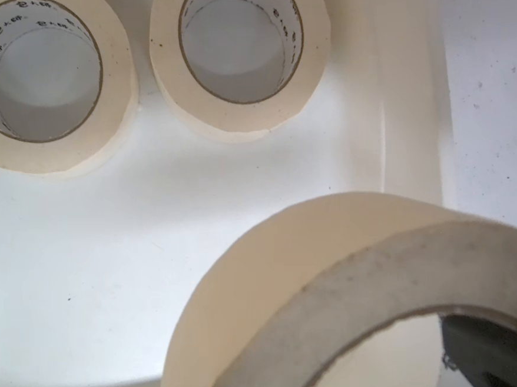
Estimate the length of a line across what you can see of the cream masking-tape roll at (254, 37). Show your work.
Real size ≈ 11.4 cm
Opposite edges: (149, 37), (330, 37)
Size in pixels = 330 − 149 = 181 px
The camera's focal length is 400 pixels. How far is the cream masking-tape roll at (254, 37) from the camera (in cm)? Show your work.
Distance from the camera = focal length × real size / size in pixels = 400 × 11.4 / 181 = 25.2 cm
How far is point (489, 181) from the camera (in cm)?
31.0
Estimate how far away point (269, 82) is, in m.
0.29
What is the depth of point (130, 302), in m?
0.28
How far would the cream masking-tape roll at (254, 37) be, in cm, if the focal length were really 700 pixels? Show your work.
Distance from the camera = focal length × real size / size in pixels = 700 × 11.4 / 181 = 44.1 cm
